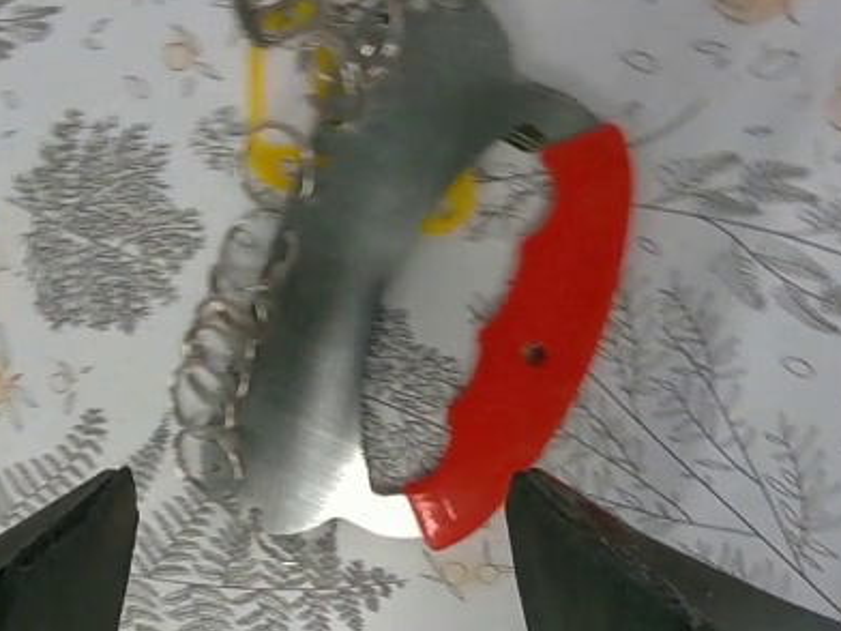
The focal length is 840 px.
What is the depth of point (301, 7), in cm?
21.8
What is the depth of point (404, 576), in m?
0.24
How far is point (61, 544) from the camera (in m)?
0.11
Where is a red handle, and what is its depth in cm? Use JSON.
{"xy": [541, 340], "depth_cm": 21.8}
